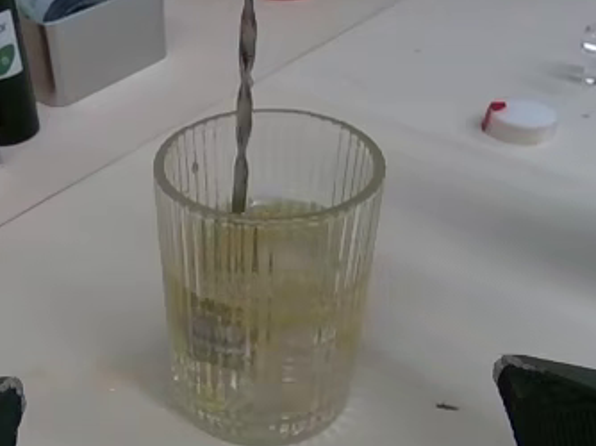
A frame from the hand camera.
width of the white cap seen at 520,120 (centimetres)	4
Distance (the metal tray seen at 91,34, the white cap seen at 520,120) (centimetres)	26
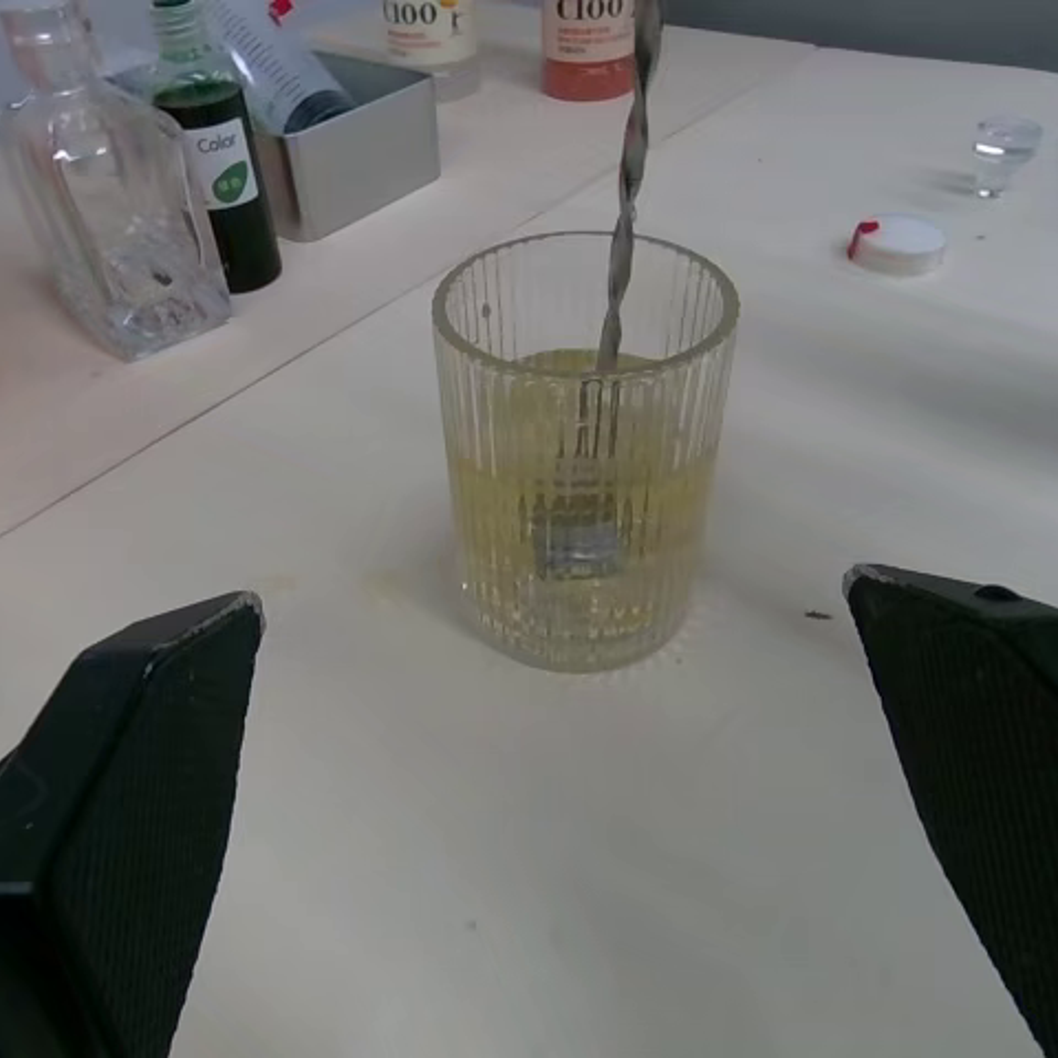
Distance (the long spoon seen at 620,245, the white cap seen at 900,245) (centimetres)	22
